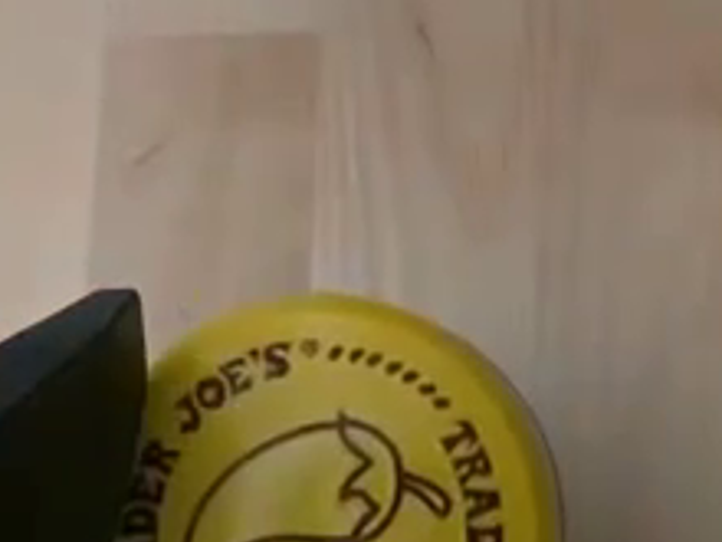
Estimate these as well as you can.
> Depth order question: does the spot at pixel (303, 537) come after the spot at pixel (595, 290) going away from the camera?
no
> Please verify whether the lens is less than 8.1 cm from the yellow lid at pixel (326, 523).
no
> how far away is the spot at pixel (83, 507) from the yellow lid at pixel (326, 523)
[centimeters] Leave out the unit.
2.4
> I want the one farther from the camera, the spot at pixel (83, 507) or the spot at pixel (477, 303).
spot at pixel (477, 303)
> Report the point-to-point distance between the spot at pixel (595, 290) and the spot at pixel (264, 441). [centimeters] Leave out the unit.
12.3
